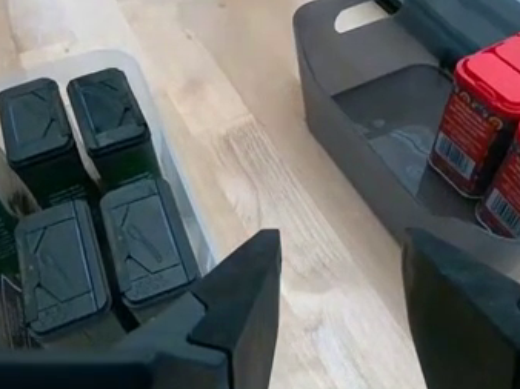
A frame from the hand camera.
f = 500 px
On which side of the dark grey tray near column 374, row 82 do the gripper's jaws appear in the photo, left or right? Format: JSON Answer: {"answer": "left"}
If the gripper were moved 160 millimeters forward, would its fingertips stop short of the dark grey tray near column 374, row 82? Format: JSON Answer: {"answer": true}
